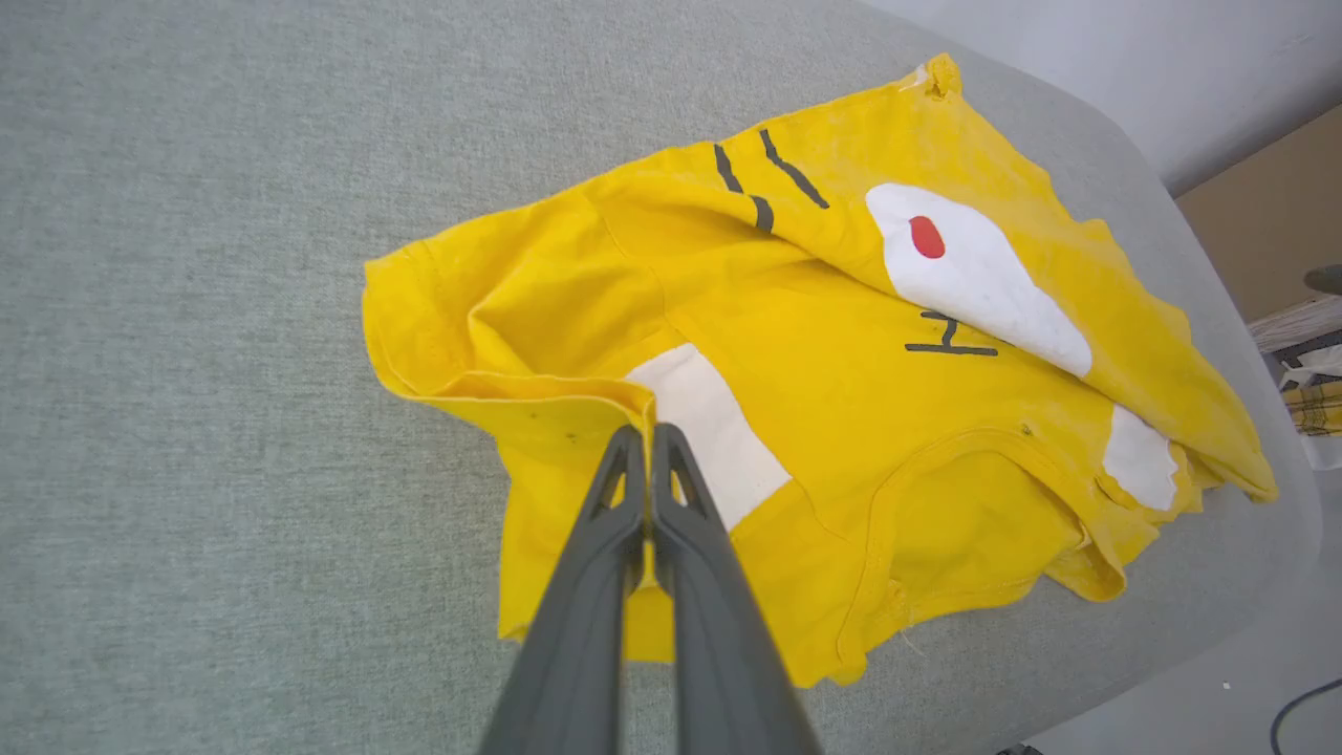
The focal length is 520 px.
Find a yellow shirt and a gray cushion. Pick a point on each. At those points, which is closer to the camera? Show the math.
Yellow shirt: at (840, 419), depth ≈ 19.8 cm
Gray cushion: at (209, 314), depth ≈ 13.8 cm
Depths: 13.8 < 19.8
Closer: gray cushion
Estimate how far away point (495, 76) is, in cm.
20.0
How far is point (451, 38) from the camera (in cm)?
20.2
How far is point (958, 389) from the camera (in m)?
0.230
